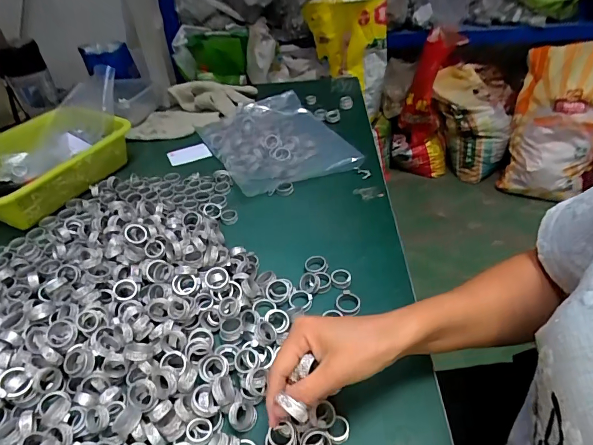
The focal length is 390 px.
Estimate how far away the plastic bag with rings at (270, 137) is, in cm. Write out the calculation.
Opposite edges: (197, 130), (364, 158)
Real span ~ 31.0 cm
Apparent span = sqrt((364 - 197)**2 + (158 - 130)**2) = 169 px
Depth = focal length * real span / apparent span = 390 * 31.0 / 169 = 71.5 cm
